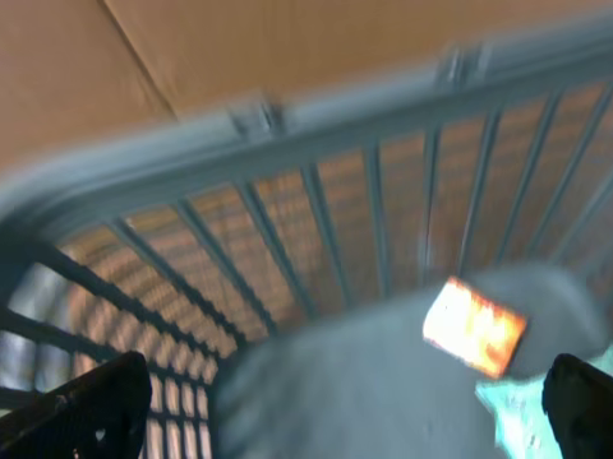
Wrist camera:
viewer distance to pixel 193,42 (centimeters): 36.2
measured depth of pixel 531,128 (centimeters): 23.7
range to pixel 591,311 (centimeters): 34.8
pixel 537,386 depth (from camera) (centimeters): 31.6
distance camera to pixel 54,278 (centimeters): 23.0
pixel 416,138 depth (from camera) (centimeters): 22.6
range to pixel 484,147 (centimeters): 24.2
